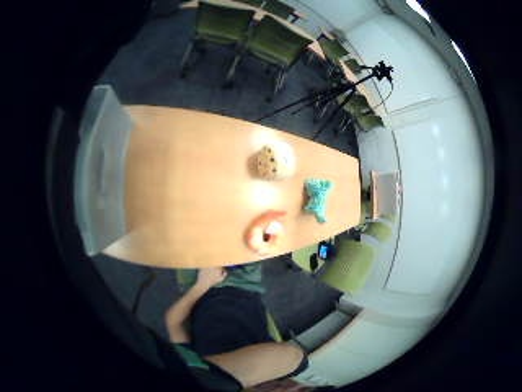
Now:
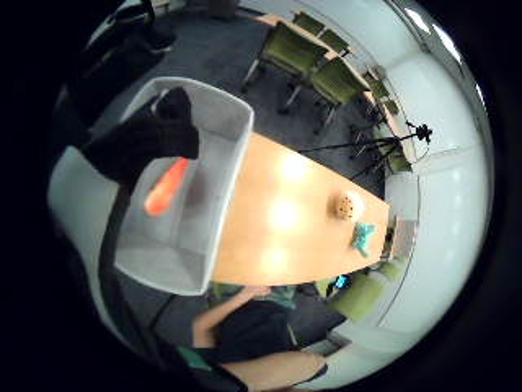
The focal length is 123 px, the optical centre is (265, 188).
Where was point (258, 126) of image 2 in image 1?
[200, 104]
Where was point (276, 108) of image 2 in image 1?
[219, 84]
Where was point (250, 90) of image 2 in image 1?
[189, 74]
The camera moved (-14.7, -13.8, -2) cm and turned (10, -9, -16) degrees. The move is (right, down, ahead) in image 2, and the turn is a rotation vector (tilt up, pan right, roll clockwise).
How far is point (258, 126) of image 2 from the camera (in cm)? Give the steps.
Same point in image 1: (200, 104)
Lens distortion: too large to triangulate
Depth ≈ 125.5 cm
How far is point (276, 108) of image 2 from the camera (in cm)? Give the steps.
Same point in image 1: (219, 84)
Lens distortion: too large to triangulate
Depth ≈ 136.9 cm
